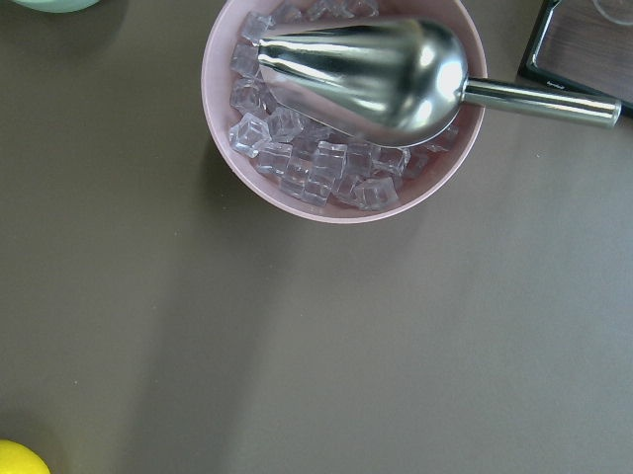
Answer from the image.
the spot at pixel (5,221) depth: 412 mm
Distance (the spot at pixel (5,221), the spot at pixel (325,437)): 347 mm
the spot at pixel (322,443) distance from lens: 404 mm
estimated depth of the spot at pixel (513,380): 406 mm
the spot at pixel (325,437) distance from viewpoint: 404 mm
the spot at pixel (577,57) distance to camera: 415 mm
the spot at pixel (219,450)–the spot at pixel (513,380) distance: 268 mm
